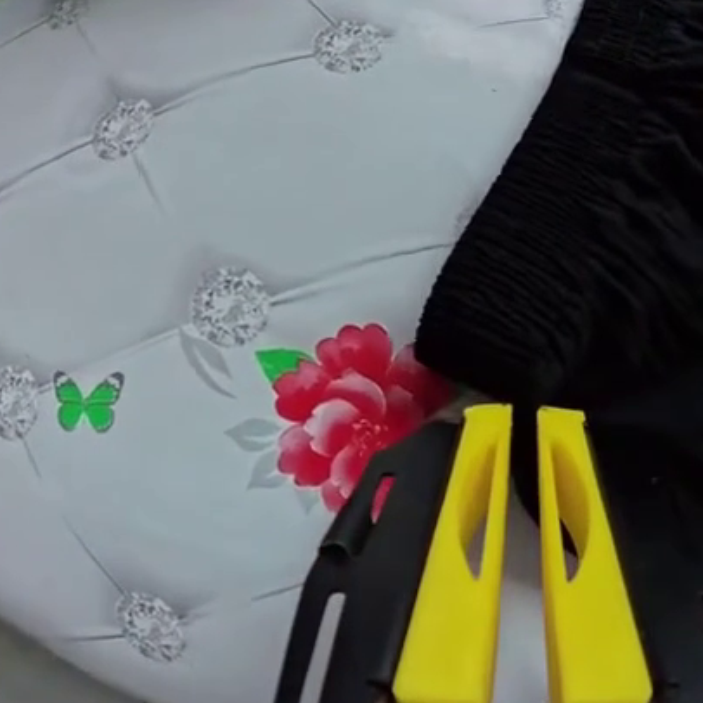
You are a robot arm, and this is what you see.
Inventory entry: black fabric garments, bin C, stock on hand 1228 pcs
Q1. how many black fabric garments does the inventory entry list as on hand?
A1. The entry lists 1228 pcs on hand.

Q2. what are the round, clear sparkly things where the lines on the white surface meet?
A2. They are pictures of diamond-like gems in the surface's pattern.

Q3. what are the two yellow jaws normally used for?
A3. They are used to grip and pick up objects.

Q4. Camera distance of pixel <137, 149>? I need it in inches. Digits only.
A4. 8.8

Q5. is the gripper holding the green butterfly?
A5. No, the butterfly is off to the left, away from the gripper.

